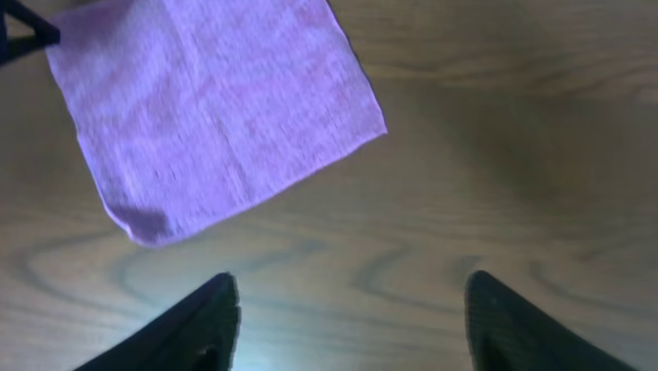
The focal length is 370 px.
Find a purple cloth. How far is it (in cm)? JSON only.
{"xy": [208, 75], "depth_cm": 39.6}
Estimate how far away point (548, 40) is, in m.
0.418
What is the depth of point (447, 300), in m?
0.352
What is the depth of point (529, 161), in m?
0.386
